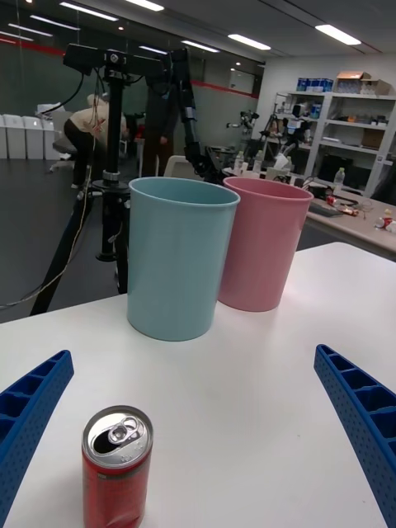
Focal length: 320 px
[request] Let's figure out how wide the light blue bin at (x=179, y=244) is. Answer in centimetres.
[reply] 14.4 centimetres.
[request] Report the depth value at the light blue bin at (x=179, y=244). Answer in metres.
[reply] 0.433 metres.
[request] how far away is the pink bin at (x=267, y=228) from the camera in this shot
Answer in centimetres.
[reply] 54.3 centimetres.
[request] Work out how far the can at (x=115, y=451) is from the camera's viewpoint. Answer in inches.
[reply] 9.0 inches.
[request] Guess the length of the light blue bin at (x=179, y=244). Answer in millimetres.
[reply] 267 millimetres.
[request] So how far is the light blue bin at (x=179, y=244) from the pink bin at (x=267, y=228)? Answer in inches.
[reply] 7.2 inches.
